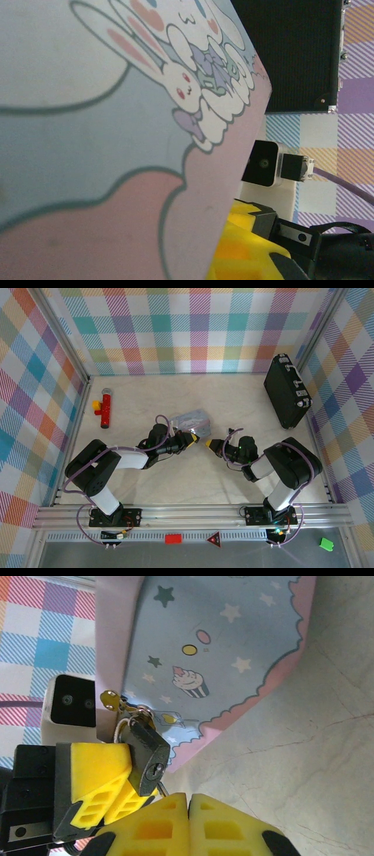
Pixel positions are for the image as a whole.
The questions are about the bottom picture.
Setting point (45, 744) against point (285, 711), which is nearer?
point (285, 711)

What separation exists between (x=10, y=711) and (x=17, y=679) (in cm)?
9.4

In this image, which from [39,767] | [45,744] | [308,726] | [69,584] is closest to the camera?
[308,726]

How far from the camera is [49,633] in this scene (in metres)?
0.691

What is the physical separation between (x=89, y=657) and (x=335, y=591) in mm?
716

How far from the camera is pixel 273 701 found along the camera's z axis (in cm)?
17.2

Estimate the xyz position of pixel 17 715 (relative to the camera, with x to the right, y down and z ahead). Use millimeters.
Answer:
(-475, -2, 651)

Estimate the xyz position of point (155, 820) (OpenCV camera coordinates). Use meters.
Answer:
(-0.010, 0.032, 0.071)

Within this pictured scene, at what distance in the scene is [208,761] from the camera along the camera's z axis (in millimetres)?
264

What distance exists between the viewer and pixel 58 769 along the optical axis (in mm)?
139

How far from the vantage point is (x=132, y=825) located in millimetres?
67

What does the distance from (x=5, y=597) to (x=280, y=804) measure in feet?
2.829

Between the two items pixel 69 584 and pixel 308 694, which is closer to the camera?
pixel 308 694

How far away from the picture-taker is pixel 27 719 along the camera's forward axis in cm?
65.8

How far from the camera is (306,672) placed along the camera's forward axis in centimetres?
14.5

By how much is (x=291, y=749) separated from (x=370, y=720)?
5.0 centimetres

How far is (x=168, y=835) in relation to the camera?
0.235ft
